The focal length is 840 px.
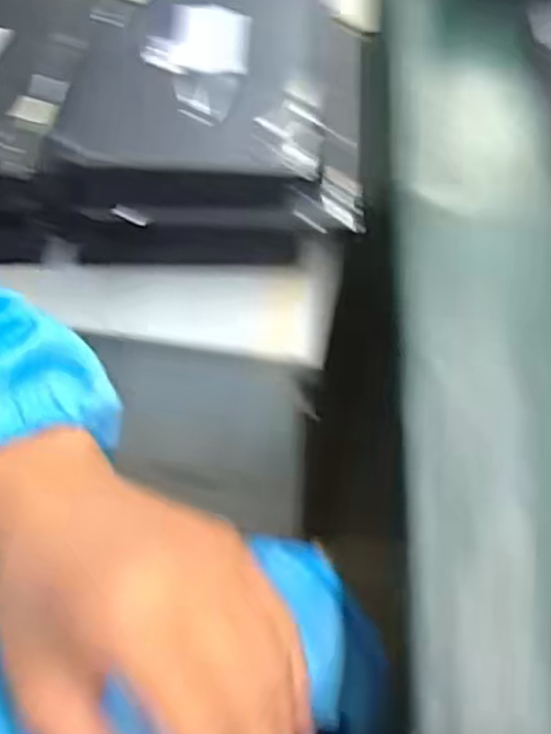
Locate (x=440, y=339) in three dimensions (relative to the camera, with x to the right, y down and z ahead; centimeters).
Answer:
(9.3, -1.7, 46.9)

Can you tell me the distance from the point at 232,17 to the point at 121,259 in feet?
0.701

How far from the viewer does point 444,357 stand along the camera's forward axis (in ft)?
1.527

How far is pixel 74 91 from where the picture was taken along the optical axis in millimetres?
602

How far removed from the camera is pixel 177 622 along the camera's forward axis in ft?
0.977

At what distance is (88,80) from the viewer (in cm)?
60.6

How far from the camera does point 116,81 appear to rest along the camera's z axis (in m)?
0.602

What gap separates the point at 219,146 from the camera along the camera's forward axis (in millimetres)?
570

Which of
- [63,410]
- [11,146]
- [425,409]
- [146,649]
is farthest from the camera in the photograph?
[11,146]

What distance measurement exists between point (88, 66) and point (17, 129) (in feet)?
0.263

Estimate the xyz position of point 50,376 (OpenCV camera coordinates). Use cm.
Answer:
(-9.9, 0.2, 37.5)

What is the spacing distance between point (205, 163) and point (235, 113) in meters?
0.054

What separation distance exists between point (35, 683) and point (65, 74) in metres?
0.454

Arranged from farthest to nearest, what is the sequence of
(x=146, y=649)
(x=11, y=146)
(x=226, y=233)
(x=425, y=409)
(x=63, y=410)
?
1. (x=226, y=233)
2. (x=11, y=146)
3. (x=425, y=409)
4. (x=63, y=410)
5. (x=146, y=649)

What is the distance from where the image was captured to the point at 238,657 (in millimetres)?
295

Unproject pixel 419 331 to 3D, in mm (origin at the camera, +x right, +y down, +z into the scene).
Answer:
(82, -22, 476)

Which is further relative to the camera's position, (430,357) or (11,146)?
(11,146)

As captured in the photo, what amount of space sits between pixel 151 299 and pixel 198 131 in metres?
0.134

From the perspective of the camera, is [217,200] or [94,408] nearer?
[94,408]

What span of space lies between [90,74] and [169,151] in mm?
105

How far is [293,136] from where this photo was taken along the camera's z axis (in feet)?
1.861

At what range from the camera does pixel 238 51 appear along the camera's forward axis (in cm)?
62.0

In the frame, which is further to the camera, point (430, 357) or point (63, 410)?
point (430, 357)
